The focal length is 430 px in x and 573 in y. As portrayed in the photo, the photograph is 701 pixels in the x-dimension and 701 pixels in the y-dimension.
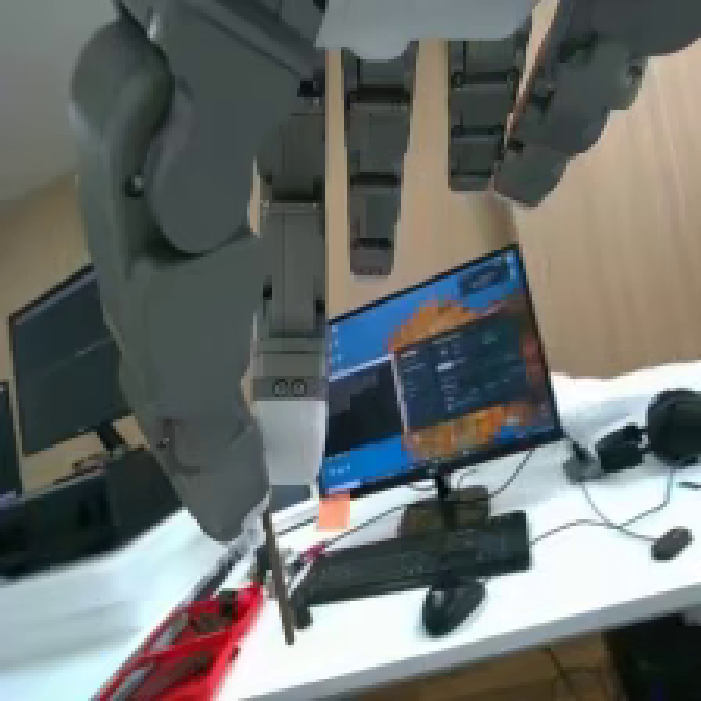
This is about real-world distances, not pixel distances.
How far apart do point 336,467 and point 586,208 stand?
2.002m

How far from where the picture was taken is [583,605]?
0.546 meters

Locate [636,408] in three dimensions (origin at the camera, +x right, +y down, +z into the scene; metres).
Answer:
(0.603, 0.096, 0.910)

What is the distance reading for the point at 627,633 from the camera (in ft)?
2.810

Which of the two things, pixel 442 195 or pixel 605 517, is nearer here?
pixel 605 517

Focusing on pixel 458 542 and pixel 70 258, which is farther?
pixel 70 258

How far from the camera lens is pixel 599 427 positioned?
0.930m

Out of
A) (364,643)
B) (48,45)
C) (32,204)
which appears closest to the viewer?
(364,643)

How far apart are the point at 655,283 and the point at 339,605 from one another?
7.572 feet

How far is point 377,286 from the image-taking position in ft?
8.766

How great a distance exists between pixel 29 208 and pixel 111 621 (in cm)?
277.7

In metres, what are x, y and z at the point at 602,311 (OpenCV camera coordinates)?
(1.334, -0.153, 2.299)

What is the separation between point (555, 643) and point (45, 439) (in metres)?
1.365

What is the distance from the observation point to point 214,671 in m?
0.654

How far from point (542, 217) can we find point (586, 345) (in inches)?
22.71

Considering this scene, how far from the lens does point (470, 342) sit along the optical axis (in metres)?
0.931

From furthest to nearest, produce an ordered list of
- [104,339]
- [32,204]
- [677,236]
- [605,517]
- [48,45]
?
[32,204] > [48,45] > [677,236] > [104,339] > [605,517]

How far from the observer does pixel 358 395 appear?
1.006 meters

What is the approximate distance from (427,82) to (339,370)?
207.0 cm

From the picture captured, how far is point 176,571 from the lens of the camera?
3.548ft

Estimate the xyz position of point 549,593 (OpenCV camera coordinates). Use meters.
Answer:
(0.270, 0.256, 0.592)

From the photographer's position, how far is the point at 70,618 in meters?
0.977

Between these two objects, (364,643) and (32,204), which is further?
(32,204)
